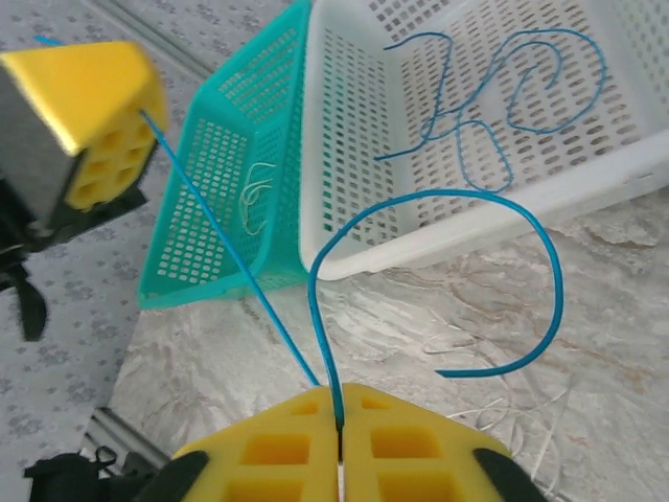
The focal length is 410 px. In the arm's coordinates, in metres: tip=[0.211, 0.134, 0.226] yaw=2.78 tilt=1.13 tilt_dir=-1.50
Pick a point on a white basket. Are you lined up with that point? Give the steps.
White basket: pixel (368, 93)
Spot straight below the gripper: (590, 448)
Error right in the picture ≈ -0.097 m
Error up in the picture ≈ 0.336 m
Picture right, in the arm's axes = (cos(yaw), sin(yaw)) = (cos(2.78), sin(2.78)) = (-0.935, 0.354)
Picture up, in the arm's axes = (-sin(yaw), cos(yaw)) = (-0.354, -0.935)
Move = error right · picture right + error up · picture up = -0.097 · (-0.935, 0.354) + 0.336 · (-0.354, -0.935) = (-0.028, -0.348) m
New position = tip + move = (0.211, 0.134) + (-0.028, -0.348) = (0.183, -0.214) m
Length of the move = √((-0.028)² + (-0.348)²) = 0.349 m
Lined up (within 0.02 m)? 0.349 ≥ 0.02, so no
